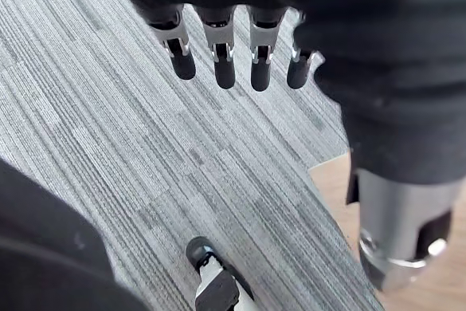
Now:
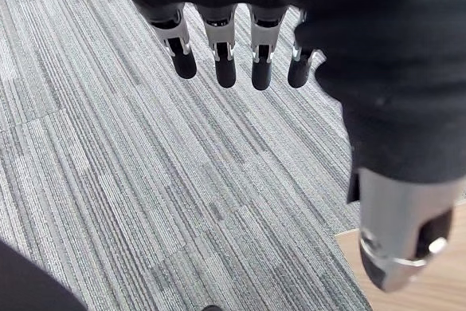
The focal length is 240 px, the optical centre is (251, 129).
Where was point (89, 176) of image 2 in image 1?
[62, 130]
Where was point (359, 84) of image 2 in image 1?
on the gripper
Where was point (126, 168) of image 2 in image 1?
[99, 120]
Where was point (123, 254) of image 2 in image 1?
[109, 201]
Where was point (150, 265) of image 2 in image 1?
[137, 208]
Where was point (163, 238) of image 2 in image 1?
[147, 183]
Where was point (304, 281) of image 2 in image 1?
[281, 211]
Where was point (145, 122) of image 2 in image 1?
[112, 71]
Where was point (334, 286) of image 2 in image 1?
[308, 213]
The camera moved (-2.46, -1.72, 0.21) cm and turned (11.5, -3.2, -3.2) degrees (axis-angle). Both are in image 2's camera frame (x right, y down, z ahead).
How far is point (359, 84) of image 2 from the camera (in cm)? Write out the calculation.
Same point in image 1: it moves with the camera, so can't triangulate
Depth ≈ 4.7 cm
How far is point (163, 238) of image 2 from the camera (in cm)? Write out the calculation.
Same point in image 1: (147, 183)
Lens distortion: small
With the camera's turn undone = (147, 183) rotated by (-11.5, 3.2, 3.2) degrees = (152, 229)
Disparity in x = 152 - 163 = -11 px
Pixels from centre = 152 - 251 = -99 px
Depth = (focal length * move right - pixels from centre * move ahead) / disparity = (240 * (-2.46) - (-99) * 0.21) / (-11) = (-590.4 - (-20.79)) / (-11) = -569.61 / (-11) = 51.8 cm
